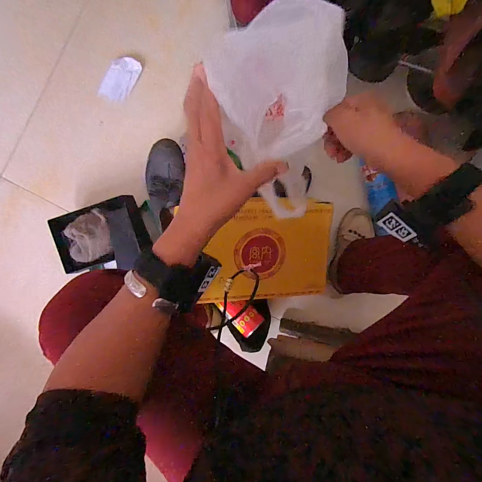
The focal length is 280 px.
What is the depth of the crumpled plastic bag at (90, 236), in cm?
72.1
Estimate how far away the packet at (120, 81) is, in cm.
82.1
